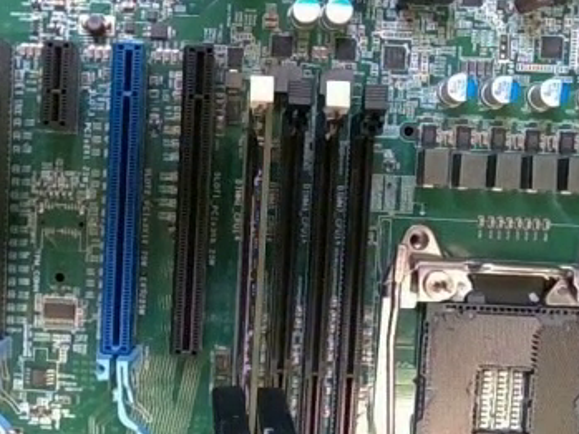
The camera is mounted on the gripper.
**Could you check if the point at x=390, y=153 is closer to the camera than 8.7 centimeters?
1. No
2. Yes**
1. No

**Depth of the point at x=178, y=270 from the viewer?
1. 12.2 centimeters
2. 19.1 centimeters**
2. 19.1 centimeters

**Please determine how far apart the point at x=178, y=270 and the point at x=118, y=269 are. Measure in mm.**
18 millimeters

